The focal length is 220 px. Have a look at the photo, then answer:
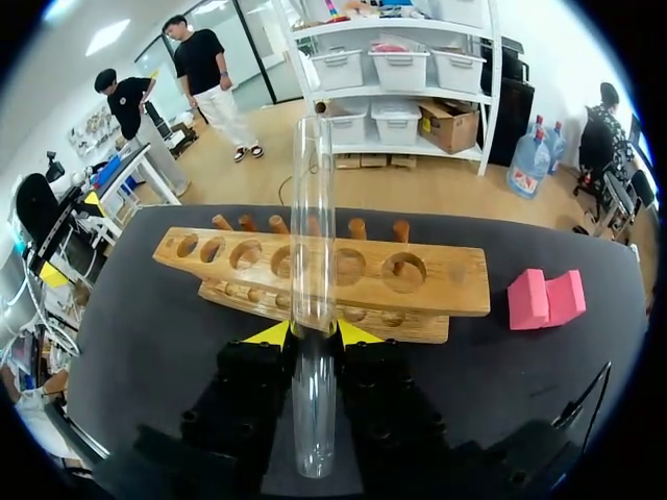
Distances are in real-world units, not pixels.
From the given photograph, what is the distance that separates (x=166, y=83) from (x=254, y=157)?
10.568 feet

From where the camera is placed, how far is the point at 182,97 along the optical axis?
2.88m

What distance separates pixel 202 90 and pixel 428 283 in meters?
1.93

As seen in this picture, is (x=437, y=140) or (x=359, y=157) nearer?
(x=437, y=140)

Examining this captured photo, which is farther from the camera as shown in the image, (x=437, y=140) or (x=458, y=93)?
(x=437, y=140)

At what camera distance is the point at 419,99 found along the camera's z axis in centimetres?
105.9

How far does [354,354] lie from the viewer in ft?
0.27

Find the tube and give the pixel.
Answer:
(311, 230)

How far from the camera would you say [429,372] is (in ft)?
0.43

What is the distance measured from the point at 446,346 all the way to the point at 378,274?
0.11m

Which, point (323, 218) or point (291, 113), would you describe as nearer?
point (323, 218)

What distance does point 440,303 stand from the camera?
8.5 centimetres

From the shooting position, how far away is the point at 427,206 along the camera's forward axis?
3.770 feet

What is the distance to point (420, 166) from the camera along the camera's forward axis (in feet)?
4.42

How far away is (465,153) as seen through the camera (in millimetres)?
1118

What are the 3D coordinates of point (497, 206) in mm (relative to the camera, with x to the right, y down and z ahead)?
(1090, -218, 1011)

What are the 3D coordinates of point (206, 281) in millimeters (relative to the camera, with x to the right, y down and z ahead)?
(-116, 41, 203)

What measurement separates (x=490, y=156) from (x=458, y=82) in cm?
68.7
